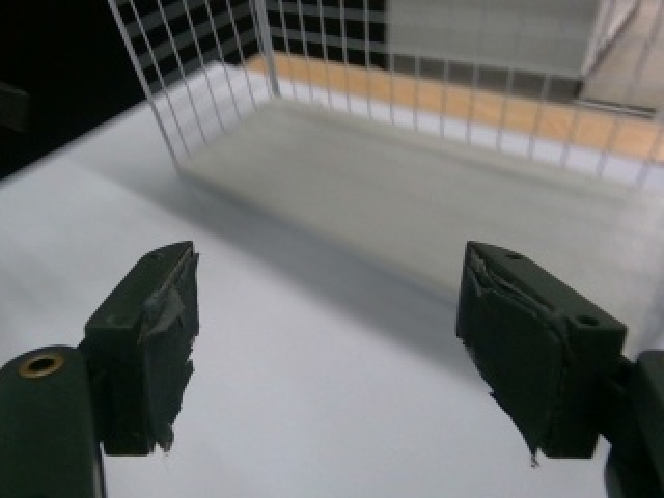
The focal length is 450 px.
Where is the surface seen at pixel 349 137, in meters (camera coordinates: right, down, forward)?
(0.015, -0.103, 0.420)

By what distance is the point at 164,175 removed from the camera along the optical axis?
0.436 metres

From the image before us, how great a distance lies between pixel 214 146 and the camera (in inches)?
17.19

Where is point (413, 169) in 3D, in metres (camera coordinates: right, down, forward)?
(0.066, -0.066, 0.379)

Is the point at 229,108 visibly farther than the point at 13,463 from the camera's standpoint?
Yes

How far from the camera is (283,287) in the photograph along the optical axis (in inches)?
12.69

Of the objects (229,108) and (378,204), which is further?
(229,108)

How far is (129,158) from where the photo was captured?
0.461m

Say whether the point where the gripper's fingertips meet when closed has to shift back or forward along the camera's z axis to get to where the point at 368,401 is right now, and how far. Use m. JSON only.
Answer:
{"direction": "forward", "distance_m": 0.145}

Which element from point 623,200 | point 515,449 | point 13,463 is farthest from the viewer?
point 623,200

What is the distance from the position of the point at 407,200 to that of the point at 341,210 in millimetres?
51

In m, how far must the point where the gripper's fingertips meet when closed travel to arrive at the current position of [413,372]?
0.174

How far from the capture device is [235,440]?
0.249m

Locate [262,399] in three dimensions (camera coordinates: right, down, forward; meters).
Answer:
(-0.042, 0.089, 0.264)

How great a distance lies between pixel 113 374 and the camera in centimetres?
6.7

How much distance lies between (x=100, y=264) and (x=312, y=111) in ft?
0.839

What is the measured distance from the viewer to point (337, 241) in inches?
13.23

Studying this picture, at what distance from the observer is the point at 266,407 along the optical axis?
0.261 metres

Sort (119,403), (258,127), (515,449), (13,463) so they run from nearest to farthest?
(13,463), (119,403), (515,449), (258,127)

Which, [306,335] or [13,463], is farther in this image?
[306,335]

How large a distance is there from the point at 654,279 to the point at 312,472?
22.7 cm

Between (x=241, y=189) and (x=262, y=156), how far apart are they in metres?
0.048

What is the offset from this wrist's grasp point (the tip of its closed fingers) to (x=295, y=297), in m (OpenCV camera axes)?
(-0.024, 0.026, 0.203)

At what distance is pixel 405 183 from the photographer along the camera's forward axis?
367 millimetres

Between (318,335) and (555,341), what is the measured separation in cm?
22.8

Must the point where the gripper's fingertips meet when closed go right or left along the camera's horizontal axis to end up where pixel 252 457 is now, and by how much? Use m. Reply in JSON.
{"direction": "left", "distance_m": 0.042}

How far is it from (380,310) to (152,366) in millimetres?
239
